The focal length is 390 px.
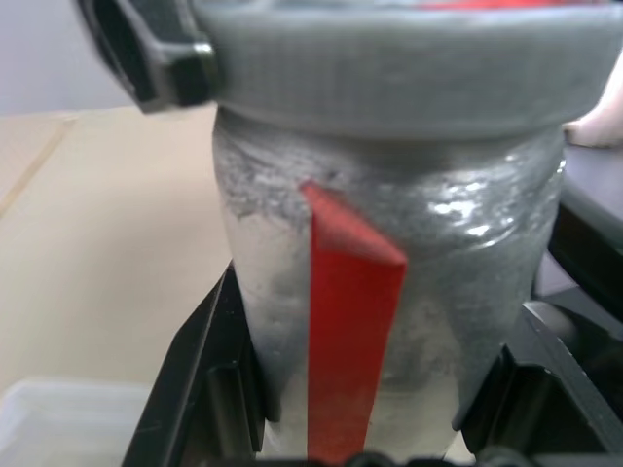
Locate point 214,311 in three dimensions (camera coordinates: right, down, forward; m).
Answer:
(-0.017, 0.014, 0.068)

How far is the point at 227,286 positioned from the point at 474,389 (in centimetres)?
4.7

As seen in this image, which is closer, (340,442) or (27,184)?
(340,442)

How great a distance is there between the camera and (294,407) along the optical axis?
65 millimetres

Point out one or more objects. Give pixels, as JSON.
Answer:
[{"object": "silvery-grey jar", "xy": [428, 293]}]

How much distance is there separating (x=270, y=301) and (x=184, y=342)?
1.9cm

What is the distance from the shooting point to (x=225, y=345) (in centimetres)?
6.2

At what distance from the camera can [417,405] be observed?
0.062 m

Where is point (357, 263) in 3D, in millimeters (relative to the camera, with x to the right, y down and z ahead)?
(6, 4, 54)

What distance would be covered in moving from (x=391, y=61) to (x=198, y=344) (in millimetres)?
50

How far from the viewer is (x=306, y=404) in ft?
0.206

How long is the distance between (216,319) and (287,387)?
0.055ft

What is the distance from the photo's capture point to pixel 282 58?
4.5cm

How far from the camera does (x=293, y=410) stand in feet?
0.214

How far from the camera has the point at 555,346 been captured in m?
0.063

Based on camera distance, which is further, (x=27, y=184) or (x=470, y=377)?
(x=27, y=184)

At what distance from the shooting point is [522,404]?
0.062m

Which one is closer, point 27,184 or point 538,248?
point 538,248
